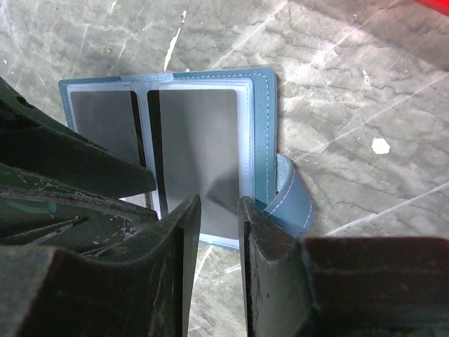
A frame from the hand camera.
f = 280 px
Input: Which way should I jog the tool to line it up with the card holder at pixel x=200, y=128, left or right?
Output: Left.
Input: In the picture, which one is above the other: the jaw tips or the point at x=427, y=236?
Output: The jaw tips.
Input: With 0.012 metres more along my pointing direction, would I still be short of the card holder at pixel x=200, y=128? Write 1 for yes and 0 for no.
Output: 1
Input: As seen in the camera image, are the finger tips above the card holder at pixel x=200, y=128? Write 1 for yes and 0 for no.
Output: 0.
